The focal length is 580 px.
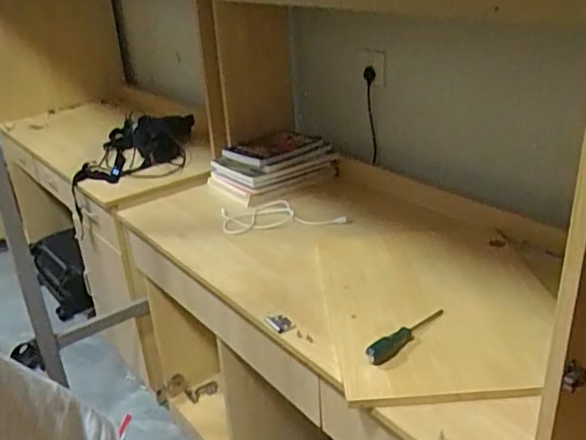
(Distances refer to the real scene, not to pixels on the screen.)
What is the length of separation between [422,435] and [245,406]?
0.85 meters

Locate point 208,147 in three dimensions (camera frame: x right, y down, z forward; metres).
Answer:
(-0.278, -0.237, 1.885)

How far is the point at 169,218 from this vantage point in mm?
1450

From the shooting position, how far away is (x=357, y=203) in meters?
1.48

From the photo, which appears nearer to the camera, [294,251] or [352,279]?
[352,279]

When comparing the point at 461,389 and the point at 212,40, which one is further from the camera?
the point at 212,40

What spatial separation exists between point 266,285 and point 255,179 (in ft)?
1.34

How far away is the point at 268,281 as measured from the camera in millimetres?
1140

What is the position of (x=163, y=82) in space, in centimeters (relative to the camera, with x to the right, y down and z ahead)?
(-51.9, -55.0, 230.8)

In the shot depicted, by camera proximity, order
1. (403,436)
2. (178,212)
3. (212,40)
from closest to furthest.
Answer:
(403,436) → (178,212) → (212,40)

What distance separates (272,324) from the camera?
1017mm

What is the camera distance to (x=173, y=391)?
5.741 feet

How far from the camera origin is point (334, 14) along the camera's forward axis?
1377 millimetres

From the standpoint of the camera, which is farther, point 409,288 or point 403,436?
point 409,288

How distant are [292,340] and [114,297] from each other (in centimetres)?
103.9

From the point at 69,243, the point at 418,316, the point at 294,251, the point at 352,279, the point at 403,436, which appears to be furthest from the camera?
the point at 69,243

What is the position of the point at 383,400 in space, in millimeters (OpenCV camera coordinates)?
(128, 255, 818)

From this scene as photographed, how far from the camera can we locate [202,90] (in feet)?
6.61

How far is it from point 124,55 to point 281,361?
185.6 cm

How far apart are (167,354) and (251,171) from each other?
0.65 meters

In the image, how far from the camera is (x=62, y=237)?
2370mm

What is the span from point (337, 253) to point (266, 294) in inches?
7.79

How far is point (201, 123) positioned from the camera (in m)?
2.12
